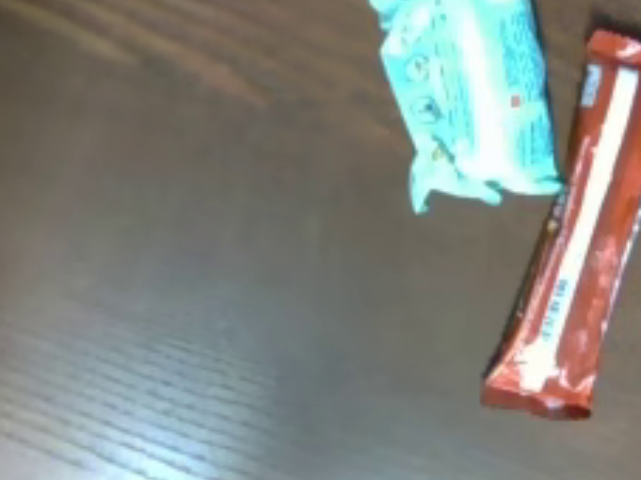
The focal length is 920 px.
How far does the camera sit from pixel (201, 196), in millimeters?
430 mm.
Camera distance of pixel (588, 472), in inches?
16.9 in.
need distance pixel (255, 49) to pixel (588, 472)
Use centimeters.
25.4 cm.
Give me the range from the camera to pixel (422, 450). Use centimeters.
43.3 cm.
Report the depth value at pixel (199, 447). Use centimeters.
43.7 cm.
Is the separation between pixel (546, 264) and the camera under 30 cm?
No.
